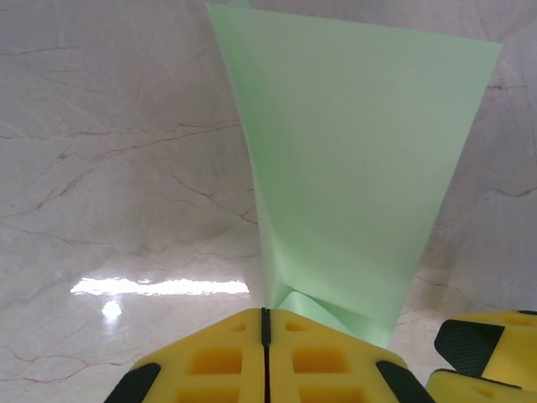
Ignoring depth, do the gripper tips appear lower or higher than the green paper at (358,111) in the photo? lower
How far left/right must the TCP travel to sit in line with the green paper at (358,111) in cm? right 3.6
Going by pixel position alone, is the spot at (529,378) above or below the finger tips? below
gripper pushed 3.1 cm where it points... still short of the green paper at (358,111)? yes
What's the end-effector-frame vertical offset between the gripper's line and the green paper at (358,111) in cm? up 4.9
